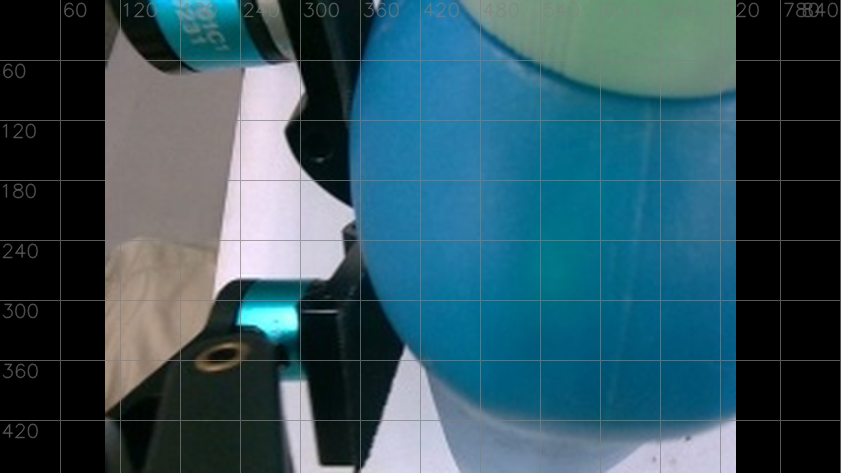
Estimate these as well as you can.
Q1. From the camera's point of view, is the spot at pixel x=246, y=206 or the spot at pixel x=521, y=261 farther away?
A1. The spot at pixel x=246, y=206

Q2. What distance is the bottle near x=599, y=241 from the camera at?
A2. 45 mm

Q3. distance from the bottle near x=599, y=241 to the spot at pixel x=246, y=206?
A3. 262 mm

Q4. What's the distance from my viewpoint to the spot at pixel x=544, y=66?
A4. 44 mm

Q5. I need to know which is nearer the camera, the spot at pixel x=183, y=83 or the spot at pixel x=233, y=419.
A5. The spot at pixel x=233, y=419

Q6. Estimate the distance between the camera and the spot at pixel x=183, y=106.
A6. 1280 mm

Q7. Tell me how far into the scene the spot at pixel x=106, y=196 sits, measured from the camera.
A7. 1201 mm

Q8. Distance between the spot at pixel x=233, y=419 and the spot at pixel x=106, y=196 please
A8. 1299 mm

